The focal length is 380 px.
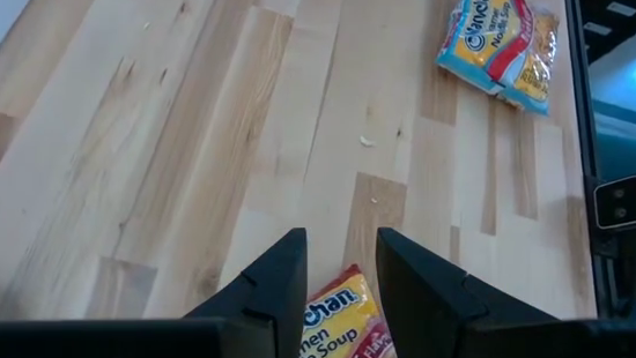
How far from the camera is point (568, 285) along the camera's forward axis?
333 mm

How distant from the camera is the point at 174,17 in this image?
13.40 inches

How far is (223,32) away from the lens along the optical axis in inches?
13.69

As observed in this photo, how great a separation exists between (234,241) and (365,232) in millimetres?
106

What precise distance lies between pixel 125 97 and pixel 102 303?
0.162m

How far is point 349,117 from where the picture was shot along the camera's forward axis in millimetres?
346

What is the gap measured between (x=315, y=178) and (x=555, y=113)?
0.284 metres

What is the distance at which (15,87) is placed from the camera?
28.3cm

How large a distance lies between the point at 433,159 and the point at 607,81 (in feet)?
6.912

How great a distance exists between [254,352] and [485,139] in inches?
14.79

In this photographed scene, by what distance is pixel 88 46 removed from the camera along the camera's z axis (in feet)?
1.017

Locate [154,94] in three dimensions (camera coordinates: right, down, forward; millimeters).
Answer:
(-137, -71, 309)

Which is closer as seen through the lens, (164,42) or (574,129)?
(164,42)

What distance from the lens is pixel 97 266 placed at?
25.1 cm

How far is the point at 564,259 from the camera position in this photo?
342mm

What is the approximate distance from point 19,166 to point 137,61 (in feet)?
0.403

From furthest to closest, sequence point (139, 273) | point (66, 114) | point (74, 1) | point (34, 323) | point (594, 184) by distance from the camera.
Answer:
1. point (594, 184)
2. point (74, 1)
3. point (66, 114)
4. point (139, 273)
5. point (34, 323)

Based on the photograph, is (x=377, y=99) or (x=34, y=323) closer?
(x=34, y=323)

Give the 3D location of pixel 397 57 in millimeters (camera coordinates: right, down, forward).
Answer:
(81, -125, 387)

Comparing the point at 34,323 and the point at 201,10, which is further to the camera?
the point at 201,10

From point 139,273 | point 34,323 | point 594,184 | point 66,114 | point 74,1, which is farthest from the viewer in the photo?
point 594,184

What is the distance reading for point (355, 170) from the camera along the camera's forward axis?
12.86 inches

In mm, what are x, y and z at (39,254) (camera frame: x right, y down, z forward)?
(-189, 51, 246)
